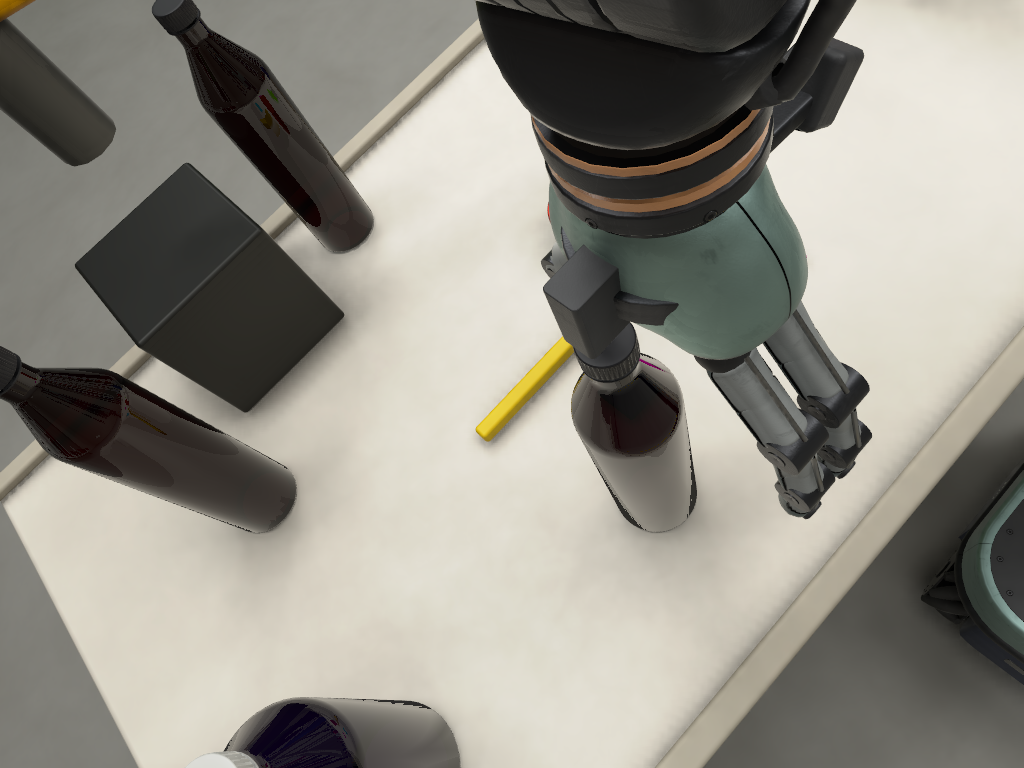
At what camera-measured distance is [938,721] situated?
114.0cm

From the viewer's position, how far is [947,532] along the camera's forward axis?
4.093 feet

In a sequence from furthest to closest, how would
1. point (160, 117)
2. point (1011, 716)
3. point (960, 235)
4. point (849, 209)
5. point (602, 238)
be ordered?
point (160, 117) > point (1011, 716) > point (849, 209) > point (960, 235) > point (602, 238)

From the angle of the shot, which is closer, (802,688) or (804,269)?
(804,269)

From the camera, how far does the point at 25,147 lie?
257.7 centimetres

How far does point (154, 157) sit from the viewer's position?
2338 millimetres

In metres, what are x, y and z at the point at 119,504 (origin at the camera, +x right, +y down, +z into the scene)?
(-0.444, 0.136, 0.792)

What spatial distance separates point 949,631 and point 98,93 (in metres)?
3.062

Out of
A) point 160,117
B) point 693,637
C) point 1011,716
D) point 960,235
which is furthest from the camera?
point 160,117

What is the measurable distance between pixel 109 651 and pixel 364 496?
0.308 meters

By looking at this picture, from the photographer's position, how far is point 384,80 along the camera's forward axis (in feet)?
7.147

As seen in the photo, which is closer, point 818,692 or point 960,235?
point 960,235

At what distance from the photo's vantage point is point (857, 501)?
58.3 centimetres

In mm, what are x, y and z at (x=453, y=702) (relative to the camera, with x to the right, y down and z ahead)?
(-51, 275, 605)

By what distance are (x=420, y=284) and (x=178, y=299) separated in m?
0.257

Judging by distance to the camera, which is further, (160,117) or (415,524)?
(160,117)

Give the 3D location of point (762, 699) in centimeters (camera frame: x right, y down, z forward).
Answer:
(43.6, 55.0, 122.0)

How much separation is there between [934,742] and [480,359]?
1014 mm

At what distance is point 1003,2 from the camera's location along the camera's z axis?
745mm

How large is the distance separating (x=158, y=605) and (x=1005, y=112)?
0.988 meters

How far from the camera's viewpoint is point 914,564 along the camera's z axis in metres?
1.241

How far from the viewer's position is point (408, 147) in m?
0.902

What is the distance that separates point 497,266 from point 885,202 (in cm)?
39.8
